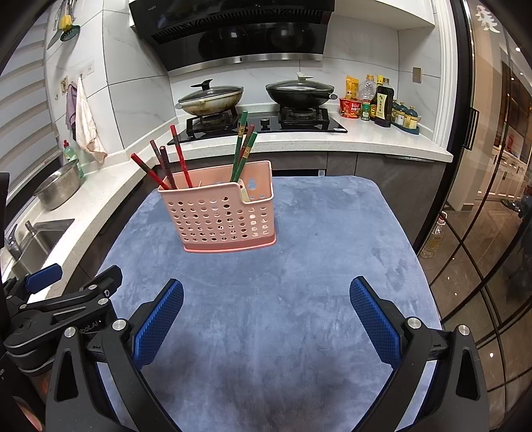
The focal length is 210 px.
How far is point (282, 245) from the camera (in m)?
0.386
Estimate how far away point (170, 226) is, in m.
0.451
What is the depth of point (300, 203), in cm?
47.9
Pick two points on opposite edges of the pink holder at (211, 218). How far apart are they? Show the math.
Actual size ~ 15.8 cm
Opposite edges: (213, 166), (224, 251)
Size in pixels = sqrt((224 - 213)**2 + (251 - 166)**2) = 86 px
